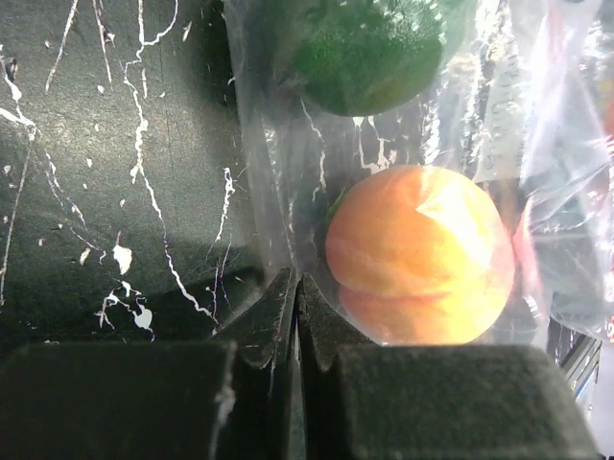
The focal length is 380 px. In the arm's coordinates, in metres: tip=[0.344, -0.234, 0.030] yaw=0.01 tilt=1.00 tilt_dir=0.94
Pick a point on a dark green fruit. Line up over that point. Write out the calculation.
Dark green fruit: at (366, 55)
Going straight down, the gripper lands at: (273, 274)
Error right in the image ≈ 0.001 m
Error up in the image ≈ 0.078 m
Image right, in the arm's axes = (cos(yaw), sin(yaw)) = (cos(0.01), sin(0.01)) = (1.000, 0.010)
Image up, in the arm's axes = (-sin(yaw), cos(yaw)) = (-0.010, 1.000)
Move = error right × image right + error up × image up = 0.001 × (1.000, 0.010) + 0.078 × (-0.010, 1.000) = (0.000, 0.078) m
Target = tip + move = (0.344, -0.234) + (0.000, 0.078) = (0.344, -0.156) m
Length of the move = √(0.000² + 0.078²) = 0.078 m
Lined up to begin with (within 0.02 m)? 0.078 ≥ 0.02, so no
